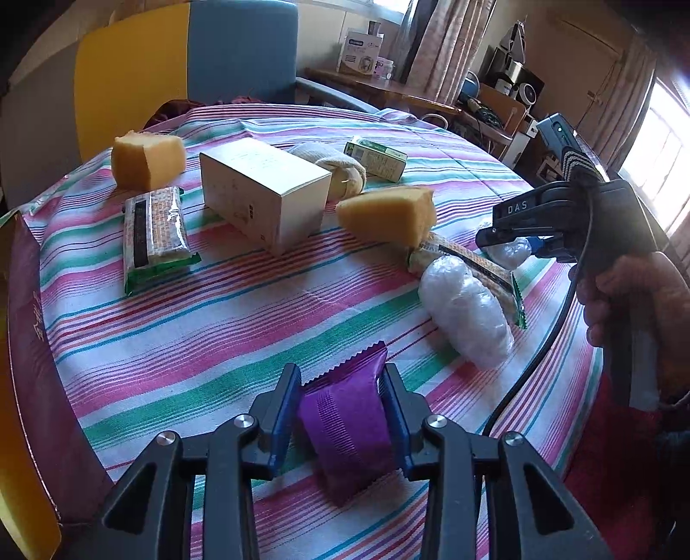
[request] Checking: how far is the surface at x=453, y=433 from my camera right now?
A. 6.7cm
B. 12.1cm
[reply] A.
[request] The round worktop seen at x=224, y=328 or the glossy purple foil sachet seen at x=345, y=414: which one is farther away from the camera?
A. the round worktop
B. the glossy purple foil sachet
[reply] A.
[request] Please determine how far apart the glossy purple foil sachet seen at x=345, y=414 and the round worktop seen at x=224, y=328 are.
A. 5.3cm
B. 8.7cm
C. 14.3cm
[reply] B.
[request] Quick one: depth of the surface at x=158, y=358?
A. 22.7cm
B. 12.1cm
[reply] B.
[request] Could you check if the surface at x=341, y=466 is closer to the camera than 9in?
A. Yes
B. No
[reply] A.
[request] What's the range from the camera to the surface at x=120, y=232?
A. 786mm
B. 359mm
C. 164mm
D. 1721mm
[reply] C.
